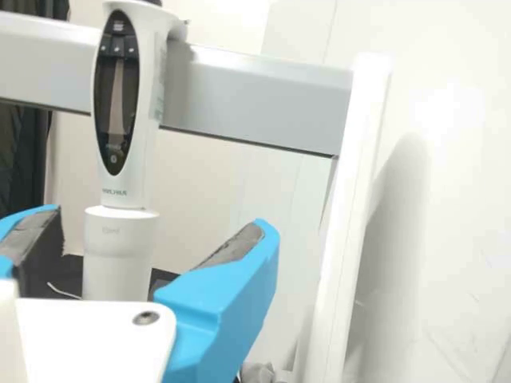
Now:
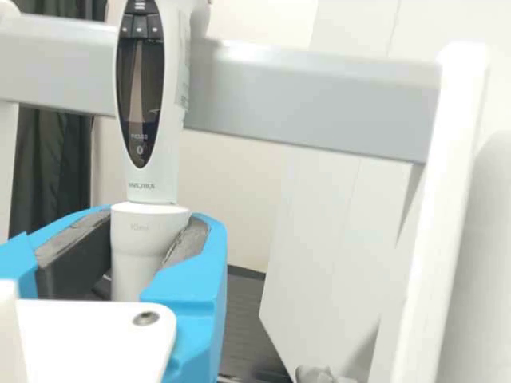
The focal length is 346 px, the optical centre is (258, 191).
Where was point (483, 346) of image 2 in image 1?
[397, 329]
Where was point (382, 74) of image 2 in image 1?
[302, 76]
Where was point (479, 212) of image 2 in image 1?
[394, 206]
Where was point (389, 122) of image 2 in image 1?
[307, 119]
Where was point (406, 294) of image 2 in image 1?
[321, 275]
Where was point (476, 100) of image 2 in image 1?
[380, 102]
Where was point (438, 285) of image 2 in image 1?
[348, 266]
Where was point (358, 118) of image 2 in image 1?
[281, 115]
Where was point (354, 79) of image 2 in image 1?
[277, 79]
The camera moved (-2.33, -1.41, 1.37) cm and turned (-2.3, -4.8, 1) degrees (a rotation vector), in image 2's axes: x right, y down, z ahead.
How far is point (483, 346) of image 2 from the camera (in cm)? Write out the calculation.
In image 1: (397, 329)
Lens distortion: small
With the camera's turn undone = (397, 329) rotated by (2.3, 4.8, -1) degrees = (432, 315)
Disparity in x = 432 − 483 = -51 px
Pixels from centre = 432 − 258 = 174 px
Depth = (focal length × move right − pixels from centre × move ahead) ÷ disparity = (346 × (-2.33) − 174 × 1.37) ÷ (-51) = (-806.18 − 238.38) ÷ (-51) = -1044.56 ÷ (-51) = 20.5 cm
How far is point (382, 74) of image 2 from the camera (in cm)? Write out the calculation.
In image 1: (302, 76)
Lens distortion: small
With the camera's turn undone = (302, 76) rotated by (2.3, 4.8, -1) degrees = (330, 58)
Disparity in x = 330 − 382 = -52 px
Pixels from centre = 330 − 258 = 72 px
Depth = (focal length × move right − pixels from centre × move ahead) ÷ disparity = (346 × (-2.33) − 72 × 1.37) ÷ (-52) = (-806.18 − 98.64) ÷ (-52) = -904.82 ÷ (-52) = 17.4 cm
